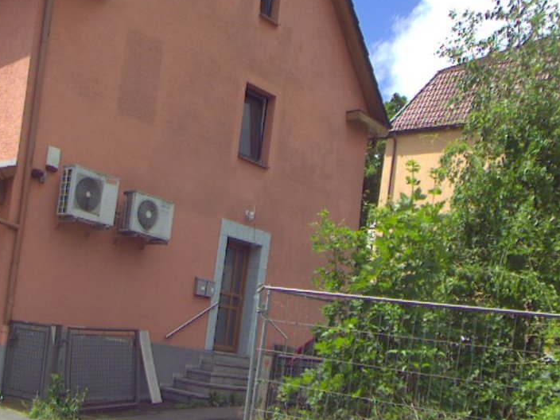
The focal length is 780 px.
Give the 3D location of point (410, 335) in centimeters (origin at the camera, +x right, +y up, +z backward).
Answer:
(128, -119, -785)

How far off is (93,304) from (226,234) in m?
3.24

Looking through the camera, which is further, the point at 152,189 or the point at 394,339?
the point at 152,189

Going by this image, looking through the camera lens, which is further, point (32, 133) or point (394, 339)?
point (32, 133)

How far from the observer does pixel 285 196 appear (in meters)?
16.1

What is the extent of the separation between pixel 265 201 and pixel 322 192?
1.88 metres

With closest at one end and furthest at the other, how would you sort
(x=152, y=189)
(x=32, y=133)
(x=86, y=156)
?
(x=32, y=133), (x=86, y=156), (x=152, y=189)

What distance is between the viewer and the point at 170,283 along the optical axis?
13.6 metres

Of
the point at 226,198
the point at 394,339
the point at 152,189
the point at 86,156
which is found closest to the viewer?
the point at 394,339

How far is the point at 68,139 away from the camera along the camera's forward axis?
1211 cm

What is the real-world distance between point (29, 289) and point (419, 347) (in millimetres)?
6296

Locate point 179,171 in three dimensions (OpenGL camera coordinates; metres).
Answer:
(-1.78, 0.64, -13.90)

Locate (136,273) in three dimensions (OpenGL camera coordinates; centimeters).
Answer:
(-242, -100, -1307)

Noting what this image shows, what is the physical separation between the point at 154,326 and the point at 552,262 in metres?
6.74

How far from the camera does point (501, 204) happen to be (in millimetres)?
9347

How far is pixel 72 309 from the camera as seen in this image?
12.0 m

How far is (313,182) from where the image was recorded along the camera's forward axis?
16782 mm

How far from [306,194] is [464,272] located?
810cm

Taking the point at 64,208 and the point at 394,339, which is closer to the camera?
the point at 394,339

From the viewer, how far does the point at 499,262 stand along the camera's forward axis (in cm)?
884

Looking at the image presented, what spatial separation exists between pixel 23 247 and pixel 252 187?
516 cm

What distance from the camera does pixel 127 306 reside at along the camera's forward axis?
42.2 ft

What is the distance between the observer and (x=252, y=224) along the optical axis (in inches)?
601
